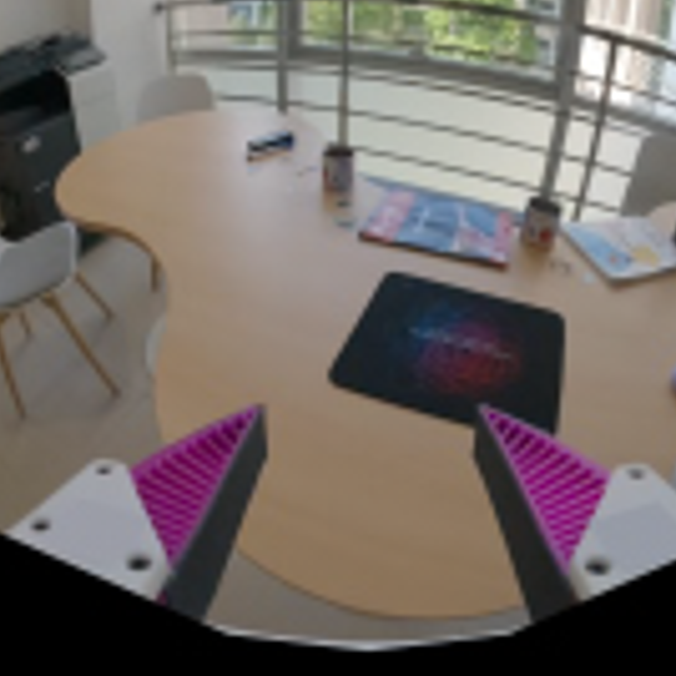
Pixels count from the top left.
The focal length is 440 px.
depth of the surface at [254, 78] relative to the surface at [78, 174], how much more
~122 cm

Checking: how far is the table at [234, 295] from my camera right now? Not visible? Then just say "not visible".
~68 cm

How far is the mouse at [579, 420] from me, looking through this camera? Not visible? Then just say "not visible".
not visible

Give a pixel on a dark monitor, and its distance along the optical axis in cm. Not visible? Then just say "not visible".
not visible

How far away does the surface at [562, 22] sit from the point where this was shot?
~135 cm

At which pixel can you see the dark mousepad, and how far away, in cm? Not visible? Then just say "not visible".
[446, 340], 61 cm

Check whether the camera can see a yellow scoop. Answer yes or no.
no

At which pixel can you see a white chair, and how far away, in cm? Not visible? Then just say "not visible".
[7, 269], 117 cm

